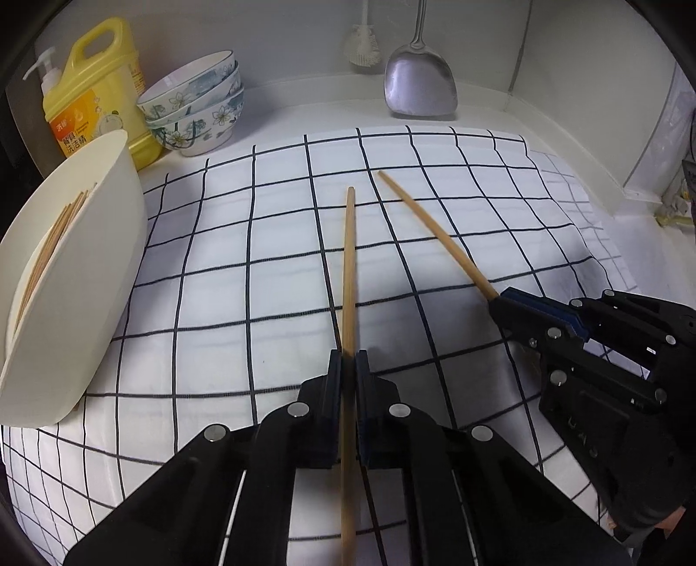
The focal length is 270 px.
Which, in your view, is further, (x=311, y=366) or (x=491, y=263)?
(x=491, y=263)

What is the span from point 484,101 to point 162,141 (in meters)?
0.466

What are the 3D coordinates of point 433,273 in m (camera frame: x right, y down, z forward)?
(0.051, -0.011, 0.155)

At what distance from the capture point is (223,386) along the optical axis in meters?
0.120

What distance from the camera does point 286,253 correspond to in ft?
0.529

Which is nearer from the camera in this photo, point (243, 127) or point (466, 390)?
point (466, 390)

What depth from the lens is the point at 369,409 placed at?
3.03 inches

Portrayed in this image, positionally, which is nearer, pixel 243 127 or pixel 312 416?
pixel 312 416

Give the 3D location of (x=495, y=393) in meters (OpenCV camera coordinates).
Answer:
(0.078, 0.054, 0.119)

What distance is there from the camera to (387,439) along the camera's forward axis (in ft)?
0.224

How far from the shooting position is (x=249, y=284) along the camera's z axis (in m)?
0.150

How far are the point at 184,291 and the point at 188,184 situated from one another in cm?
11.5

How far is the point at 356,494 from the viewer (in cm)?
9.5

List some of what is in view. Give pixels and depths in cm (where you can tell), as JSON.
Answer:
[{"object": "chopstick", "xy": [349, 270], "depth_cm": 15.4}, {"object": "metal spatula", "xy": [419, 82], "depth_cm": 22.2}, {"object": "yellow soap jug", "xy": [100, 87]}, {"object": "cloth", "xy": [217, 270], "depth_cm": 15.5}, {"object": "brush", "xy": [363, 44]}, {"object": "white tub", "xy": [82, 283]}]

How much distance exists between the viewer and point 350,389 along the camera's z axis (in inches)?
4.68

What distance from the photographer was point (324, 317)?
14.1 cm

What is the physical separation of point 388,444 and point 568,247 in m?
0.217

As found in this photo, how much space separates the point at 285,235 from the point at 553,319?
16.3 cm
